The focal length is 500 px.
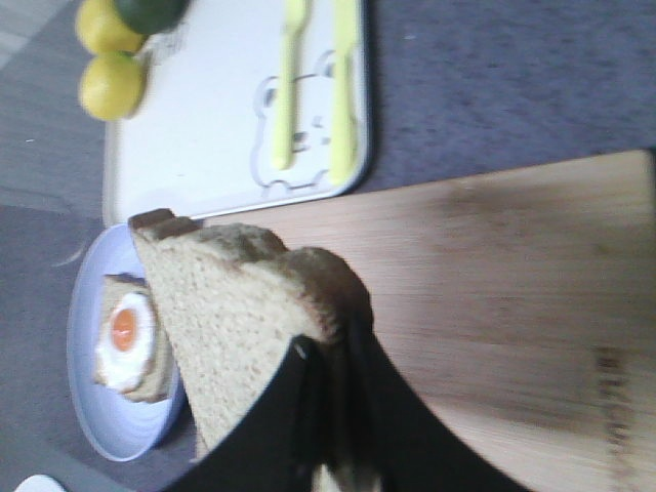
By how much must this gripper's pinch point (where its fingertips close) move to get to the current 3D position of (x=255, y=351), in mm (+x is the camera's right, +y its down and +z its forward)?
(-21, -1, 15)

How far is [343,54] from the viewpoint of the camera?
0.355m

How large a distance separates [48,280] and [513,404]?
0.611 meters

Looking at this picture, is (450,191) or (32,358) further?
(32,358)

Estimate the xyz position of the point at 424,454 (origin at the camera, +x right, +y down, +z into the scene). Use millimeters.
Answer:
(13, 30, 69)

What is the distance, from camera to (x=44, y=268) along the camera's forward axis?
67.3 cm

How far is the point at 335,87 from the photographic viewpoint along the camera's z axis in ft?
1.170

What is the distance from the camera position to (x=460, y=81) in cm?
29.9

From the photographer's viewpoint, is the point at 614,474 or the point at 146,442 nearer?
the point at 614,474

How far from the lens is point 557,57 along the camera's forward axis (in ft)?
0.864

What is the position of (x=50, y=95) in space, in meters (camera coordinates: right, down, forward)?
(-0.393, -0.198, 0.730)

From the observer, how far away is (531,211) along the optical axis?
0.244m

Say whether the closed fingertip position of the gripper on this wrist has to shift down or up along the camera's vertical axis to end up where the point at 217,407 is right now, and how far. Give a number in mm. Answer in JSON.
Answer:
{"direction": "down", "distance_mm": 26}

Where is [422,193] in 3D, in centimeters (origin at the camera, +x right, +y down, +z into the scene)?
(5.6, -2.3, 28.6)

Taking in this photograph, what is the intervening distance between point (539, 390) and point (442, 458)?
189mm

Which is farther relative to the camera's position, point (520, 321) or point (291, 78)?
point (291, 78)

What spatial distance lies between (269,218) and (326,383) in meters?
0.284

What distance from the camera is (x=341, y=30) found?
359 millimetres

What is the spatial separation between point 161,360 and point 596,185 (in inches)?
14.16

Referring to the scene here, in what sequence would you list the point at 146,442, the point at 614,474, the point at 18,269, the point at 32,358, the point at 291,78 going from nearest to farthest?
the point at 614,474
the point at 291,78
the point at 146,442
the point at 32,358
the point at 18,269

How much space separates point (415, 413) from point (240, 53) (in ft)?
1.368

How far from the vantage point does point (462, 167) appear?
11.39 inches

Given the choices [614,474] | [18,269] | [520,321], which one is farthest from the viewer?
[18,269]

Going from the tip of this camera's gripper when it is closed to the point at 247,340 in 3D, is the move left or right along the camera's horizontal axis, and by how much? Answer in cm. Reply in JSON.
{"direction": "left", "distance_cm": 2.4}

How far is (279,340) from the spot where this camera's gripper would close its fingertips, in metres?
0.016

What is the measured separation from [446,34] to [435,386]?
0.681 feet

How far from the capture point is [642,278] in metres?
0.211
